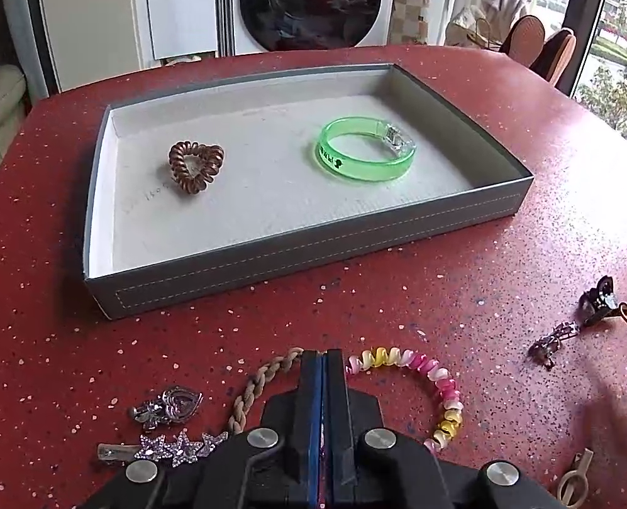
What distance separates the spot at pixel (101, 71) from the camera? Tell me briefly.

Around 34 inches.

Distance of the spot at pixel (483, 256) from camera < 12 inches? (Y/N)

Y.

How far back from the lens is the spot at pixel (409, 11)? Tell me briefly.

Around 50 inches.

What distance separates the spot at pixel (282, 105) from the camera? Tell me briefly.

It's about 14 inches away.

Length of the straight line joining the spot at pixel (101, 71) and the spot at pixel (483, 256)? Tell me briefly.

Just about 42 inches.

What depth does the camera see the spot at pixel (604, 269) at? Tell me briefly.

9 inches from the camera.

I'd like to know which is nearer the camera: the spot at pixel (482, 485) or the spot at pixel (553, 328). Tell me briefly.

The spot at pixel (482, 485) is closer.

